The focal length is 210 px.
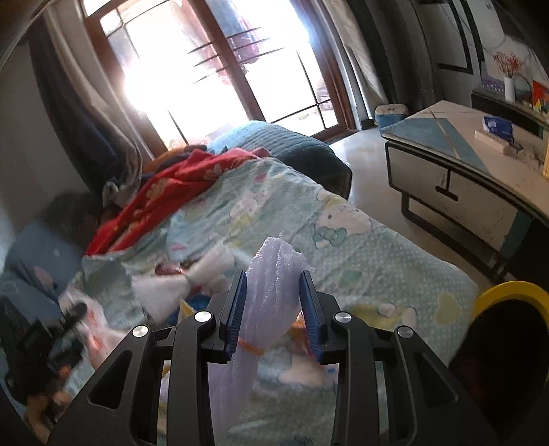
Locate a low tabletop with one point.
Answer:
[456, 144]

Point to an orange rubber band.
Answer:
(250, 347)

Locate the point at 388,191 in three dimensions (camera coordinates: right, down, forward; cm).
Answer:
(67.9, -20.1, 110.2)

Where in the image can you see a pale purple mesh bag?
(274, 284)

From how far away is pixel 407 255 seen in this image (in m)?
0.20

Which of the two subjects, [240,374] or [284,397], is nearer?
[240,374]

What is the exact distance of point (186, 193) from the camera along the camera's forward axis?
0.51m

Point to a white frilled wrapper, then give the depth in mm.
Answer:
(178, 284), 235 mm

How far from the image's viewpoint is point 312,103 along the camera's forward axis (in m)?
1.67

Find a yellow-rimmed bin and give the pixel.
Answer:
(507,295)

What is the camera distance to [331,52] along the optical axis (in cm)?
132.2

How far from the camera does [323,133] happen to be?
183.7 cm

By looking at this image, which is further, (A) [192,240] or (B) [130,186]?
(B) [130,186]

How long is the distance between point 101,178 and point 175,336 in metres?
1.40

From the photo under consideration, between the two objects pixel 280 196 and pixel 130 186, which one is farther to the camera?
pixel 130 186

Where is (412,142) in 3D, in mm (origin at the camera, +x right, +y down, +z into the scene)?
(502, -298, 594)

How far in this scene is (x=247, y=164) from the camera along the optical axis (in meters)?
0.49

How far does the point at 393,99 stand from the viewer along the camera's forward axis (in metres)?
1.45

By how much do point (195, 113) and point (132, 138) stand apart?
0.53 meters

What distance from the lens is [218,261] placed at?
267 mm

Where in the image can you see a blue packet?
[498,125]

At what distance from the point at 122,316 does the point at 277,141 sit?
2.688 feet
